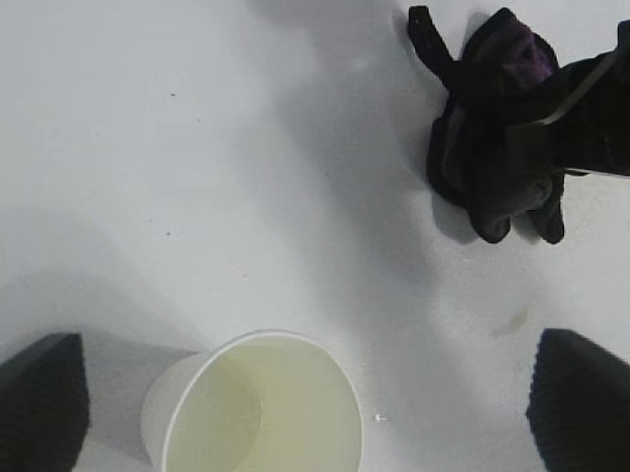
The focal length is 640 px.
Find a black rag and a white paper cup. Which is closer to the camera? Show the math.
Black rag: at (505, 61), depth ≈ 36.6 cm
White paper cup: at (254, 431), depth ≈ 28.2 cm
Comparison: 28.2 < 36.6
Closer to the camera: white paper cup
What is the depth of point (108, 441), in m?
0.257
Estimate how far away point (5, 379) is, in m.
0.098
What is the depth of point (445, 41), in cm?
36.7
